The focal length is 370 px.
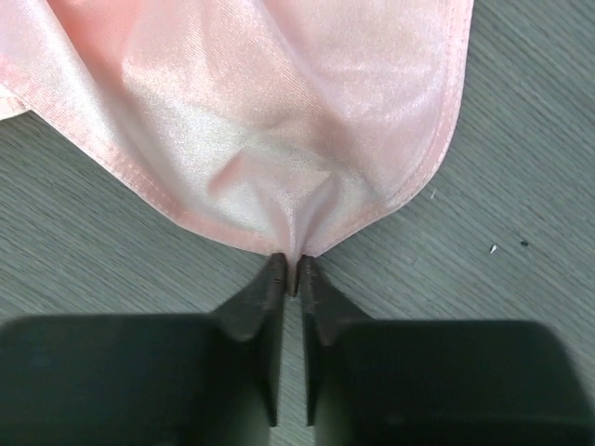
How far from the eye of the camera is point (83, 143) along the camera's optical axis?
13.6 centimetres

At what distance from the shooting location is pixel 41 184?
0.487 ft

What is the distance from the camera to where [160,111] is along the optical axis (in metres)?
0.134

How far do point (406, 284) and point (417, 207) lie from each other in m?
0.033

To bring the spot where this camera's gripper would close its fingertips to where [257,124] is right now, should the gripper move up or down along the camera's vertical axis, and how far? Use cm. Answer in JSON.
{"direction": "up", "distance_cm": 5.4}

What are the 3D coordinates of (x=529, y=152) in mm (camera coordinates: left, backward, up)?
(-87, -136, 26)

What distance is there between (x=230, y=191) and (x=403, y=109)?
0.071 m

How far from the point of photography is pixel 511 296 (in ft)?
0.494

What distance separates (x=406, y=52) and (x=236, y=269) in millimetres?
105

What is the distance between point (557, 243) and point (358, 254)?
0.079 metres

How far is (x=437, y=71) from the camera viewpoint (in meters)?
0.127

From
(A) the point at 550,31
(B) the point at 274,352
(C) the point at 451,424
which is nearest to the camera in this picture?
(C) the point at 451,424

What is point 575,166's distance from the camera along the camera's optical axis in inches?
5.39

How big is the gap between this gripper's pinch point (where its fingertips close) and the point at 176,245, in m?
0.049

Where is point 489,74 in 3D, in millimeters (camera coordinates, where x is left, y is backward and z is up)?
(-69, -131, 54)

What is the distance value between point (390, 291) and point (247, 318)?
3.35 inches

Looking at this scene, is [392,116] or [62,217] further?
[62,217]

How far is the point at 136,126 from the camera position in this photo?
13.7cm

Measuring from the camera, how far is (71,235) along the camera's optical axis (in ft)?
0.503

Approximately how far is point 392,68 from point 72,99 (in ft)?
0.385

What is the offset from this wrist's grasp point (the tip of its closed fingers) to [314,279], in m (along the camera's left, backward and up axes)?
(-0.008, 0.034, 0.000)

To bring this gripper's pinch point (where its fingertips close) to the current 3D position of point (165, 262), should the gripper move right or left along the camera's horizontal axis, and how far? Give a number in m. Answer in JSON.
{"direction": "left", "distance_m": 0.054}

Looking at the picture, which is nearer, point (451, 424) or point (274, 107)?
point (451, 424)

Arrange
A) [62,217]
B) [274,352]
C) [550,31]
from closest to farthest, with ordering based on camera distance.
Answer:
[274,352] → [550,31] → [62,217]

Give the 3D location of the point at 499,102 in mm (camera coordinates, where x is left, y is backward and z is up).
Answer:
(-74, -133, 44)

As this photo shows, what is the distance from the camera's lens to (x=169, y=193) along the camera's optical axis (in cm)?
14.3
